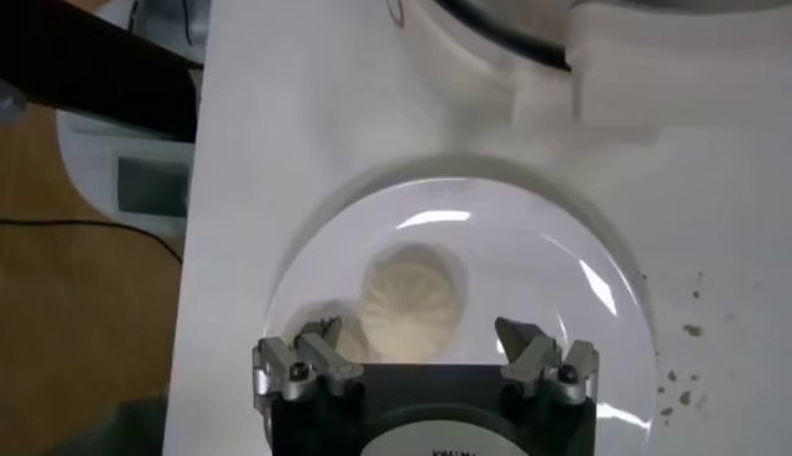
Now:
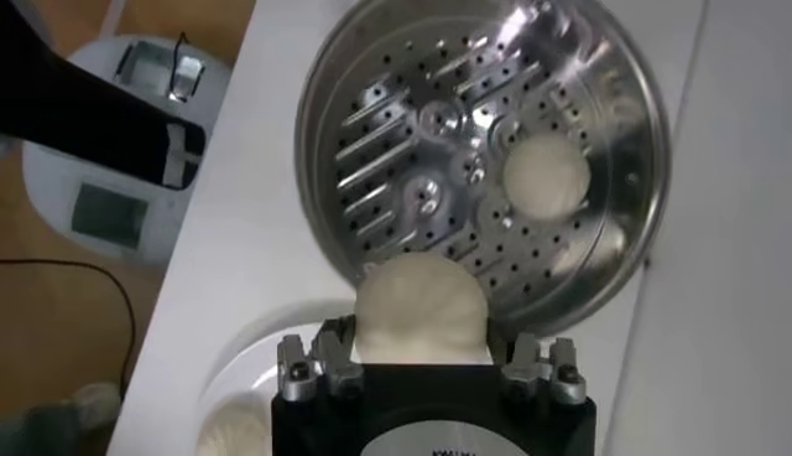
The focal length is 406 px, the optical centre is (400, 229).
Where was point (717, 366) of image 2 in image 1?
out of view
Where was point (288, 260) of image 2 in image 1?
[348, 119]
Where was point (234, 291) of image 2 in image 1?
[284, 175]
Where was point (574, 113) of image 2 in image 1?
out of view
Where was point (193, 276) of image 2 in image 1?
[228, 165]
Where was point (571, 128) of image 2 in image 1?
out of view
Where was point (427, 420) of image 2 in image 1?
on the gripper
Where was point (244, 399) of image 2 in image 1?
[324, 314]
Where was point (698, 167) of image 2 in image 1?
out of view
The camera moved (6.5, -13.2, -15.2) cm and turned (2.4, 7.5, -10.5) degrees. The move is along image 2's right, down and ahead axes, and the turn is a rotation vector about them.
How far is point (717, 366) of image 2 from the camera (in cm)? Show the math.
Same point in image 1: out of view, so can't triangulate
Depth by eye: about 53.5 cm
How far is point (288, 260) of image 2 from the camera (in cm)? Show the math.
Same point in image 1: (348, 119)
Lens distortion: small
Without the rotation = (348, 119) rotated by (-2.4, -7.5, 10.5) degrees = (314, 122)
Disparity in y = 122 - 260 = -138 px
Pixels from centre = 122 - 229 = -107 px
Depth = (focal length * move down - pixels from centre * move ahead) / disparity = (406 * (-13.2) - (-107) * (-15.2)) / (-138) = (-5359.2 - 1626.4) / (-138) = -6985.6 / (-138) = 50.6 cm
